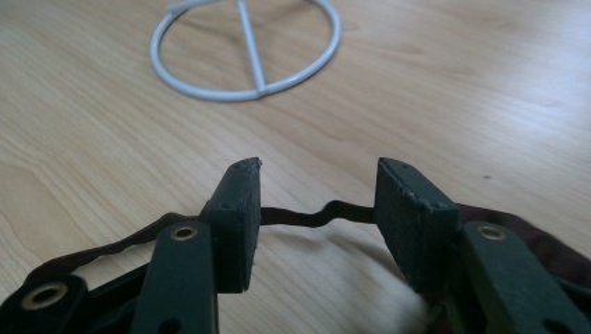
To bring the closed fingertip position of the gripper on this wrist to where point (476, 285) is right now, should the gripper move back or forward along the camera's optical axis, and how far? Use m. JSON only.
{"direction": "back", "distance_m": 0.054}

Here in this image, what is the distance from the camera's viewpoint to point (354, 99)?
0.600ft

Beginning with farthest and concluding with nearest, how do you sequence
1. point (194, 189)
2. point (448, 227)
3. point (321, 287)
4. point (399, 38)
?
1. point (399, 38)
2. point (194, 189)
3. point (321, 287)
4. point (448, 227)

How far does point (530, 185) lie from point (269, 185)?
12.8 cm

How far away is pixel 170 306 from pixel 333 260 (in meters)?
0.093

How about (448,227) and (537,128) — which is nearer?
(448,227)

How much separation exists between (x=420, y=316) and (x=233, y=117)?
0.138 metres

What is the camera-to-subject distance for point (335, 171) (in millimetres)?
157

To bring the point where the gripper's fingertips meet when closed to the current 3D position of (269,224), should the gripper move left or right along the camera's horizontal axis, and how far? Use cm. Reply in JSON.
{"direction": "left", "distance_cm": 2.1}

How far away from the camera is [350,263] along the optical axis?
0.132 m

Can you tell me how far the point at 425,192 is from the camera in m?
0.077

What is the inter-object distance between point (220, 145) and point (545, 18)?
0.243 meters

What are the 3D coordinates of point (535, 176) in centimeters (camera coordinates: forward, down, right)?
(14.9, 0.5, 11.9)

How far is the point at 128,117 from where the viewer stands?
18.5cm

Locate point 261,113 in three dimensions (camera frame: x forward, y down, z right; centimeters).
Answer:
(18.1, -3.2, -2.0)

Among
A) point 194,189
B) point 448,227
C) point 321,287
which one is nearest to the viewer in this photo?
point 448,227

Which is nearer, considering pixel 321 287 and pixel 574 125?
pixel 321 287

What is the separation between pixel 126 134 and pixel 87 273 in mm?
85

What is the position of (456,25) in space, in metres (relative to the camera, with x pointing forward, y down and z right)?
(0.216, -0.101, 0.116)

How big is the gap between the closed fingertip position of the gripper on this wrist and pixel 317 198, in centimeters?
3.8

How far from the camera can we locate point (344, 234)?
13.9cm

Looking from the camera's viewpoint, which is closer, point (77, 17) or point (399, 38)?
point (399, 38)

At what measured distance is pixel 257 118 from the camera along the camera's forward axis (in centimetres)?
17.9

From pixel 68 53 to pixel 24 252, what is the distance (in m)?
0.153

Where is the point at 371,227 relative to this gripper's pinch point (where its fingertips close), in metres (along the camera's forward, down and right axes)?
(0.027, 0.022, 0.026)

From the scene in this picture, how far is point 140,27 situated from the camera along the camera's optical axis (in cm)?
23.4

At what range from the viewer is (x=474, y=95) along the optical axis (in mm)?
179
